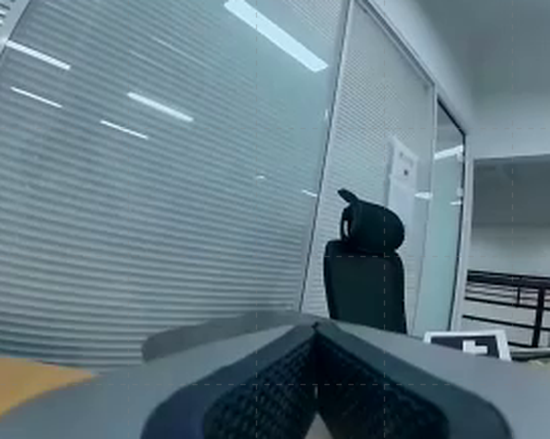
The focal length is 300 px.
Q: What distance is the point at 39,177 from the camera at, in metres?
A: 0.6 metres
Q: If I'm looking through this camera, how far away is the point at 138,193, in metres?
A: 0.7 metres
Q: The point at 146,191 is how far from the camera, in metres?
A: 0.8 metres
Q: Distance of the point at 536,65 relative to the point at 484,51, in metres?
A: 0.6 metres
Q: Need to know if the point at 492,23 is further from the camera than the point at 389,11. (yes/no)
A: yes
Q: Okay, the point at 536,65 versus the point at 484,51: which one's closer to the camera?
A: the point at 536,65
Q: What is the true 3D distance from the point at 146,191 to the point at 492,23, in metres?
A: 3.4 metres
